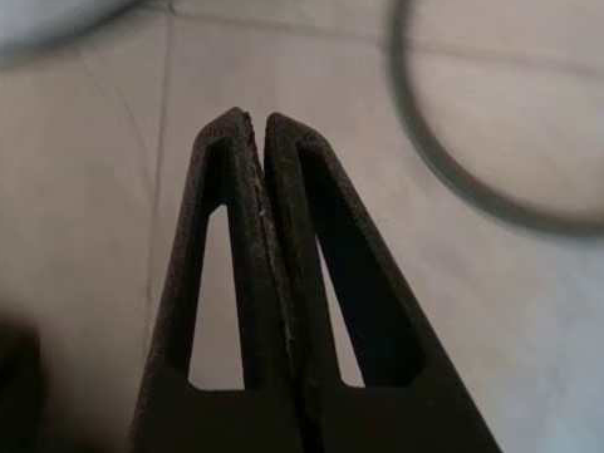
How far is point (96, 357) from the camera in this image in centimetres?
65.7

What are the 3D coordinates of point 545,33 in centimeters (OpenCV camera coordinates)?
(15.0, -12.2, 52.0)

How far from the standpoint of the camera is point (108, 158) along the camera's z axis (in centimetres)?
59.5

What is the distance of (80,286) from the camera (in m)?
0.636

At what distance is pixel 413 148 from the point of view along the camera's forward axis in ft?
1.824

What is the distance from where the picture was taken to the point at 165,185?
59.5cm

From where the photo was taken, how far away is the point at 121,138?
23.15 inches

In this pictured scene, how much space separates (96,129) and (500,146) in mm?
286

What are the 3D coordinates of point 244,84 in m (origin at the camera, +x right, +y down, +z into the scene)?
(-0.042, -0.100, 0.561)

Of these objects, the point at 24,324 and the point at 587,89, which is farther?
the point at 24,324

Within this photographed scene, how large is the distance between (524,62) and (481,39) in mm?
30

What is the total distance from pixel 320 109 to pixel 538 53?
14.2 centimetres

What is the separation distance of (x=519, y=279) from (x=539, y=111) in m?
0.118

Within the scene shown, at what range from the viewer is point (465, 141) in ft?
1.810

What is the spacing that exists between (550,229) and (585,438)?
0.162 m

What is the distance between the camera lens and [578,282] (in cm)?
57.5

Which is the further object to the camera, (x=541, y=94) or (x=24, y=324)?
(x=24, y=324)

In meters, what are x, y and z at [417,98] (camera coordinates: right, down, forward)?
(0.074, -0.085, 0.544)

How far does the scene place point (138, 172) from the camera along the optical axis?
59.6 centimetres

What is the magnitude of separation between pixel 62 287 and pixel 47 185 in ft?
0.285
